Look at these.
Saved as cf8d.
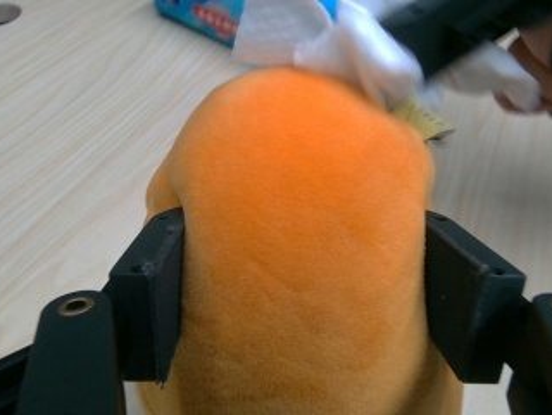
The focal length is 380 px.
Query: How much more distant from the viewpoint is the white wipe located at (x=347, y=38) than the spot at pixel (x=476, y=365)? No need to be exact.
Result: Approx. 3 cm.
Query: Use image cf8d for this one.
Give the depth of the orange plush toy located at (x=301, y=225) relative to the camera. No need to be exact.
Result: Approx. 8 cm.
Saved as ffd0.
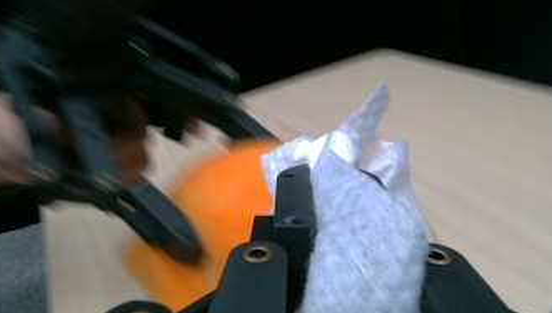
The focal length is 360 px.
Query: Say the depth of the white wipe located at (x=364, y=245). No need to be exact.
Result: Approx. 7 cm.
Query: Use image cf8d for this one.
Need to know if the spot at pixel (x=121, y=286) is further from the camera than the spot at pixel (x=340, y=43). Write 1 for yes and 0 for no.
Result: 0
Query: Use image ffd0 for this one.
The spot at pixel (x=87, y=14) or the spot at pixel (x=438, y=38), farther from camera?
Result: The spot at pixel (x=438, y=38).
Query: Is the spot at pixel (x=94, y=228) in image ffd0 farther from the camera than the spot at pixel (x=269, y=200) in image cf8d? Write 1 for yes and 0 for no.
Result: 1
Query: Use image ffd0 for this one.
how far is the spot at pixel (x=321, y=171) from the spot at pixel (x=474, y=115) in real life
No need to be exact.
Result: Approx. 42 cm.
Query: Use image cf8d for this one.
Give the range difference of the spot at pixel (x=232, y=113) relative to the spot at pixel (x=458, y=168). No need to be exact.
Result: Approx. -17 cm.
